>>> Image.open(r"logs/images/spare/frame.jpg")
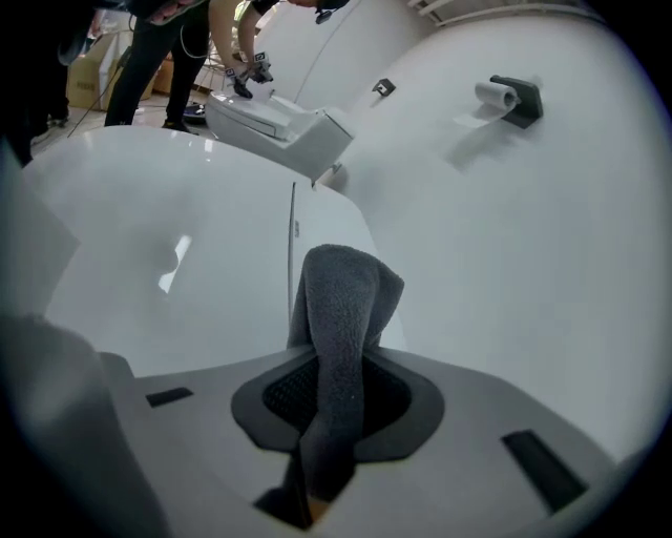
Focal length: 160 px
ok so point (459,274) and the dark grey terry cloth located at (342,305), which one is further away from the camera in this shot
Point (459,274).
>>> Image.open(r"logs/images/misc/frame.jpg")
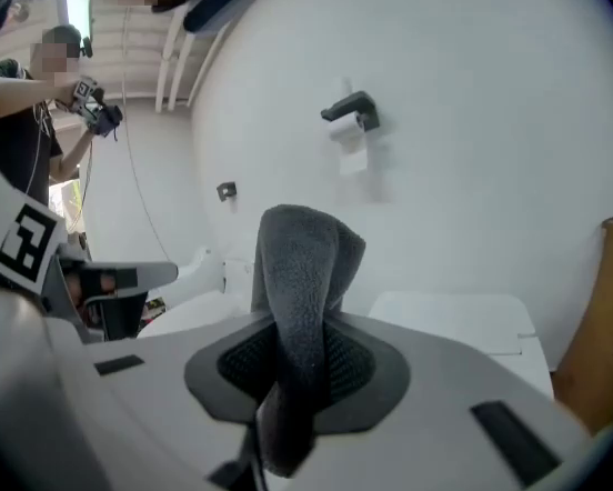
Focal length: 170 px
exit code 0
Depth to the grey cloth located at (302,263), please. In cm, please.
About 9.7 centimeters.
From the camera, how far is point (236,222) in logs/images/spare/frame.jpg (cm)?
About 16.5 centimeters.
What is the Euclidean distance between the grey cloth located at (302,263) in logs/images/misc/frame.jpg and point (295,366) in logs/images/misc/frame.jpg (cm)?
About 6.0 centimeters.
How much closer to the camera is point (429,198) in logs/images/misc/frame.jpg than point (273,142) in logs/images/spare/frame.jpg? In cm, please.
11.3 centimeters.
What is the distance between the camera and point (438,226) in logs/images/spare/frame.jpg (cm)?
About 34.9 centimeters.
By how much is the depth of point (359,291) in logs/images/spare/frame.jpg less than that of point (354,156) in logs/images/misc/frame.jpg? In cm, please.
39.7 centimeters.
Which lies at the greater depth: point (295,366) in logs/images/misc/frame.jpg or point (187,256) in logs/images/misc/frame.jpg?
Point (187,256) in logs/images/misc/frame.jpg.
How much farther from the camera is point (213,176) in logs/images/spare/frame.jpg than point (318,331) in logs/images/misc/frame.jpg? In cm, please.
7.8 centimeters.
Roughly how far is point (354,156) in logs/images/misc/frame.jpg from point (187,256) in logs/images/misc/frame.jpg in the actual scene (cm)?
About 220.0 centimeters.
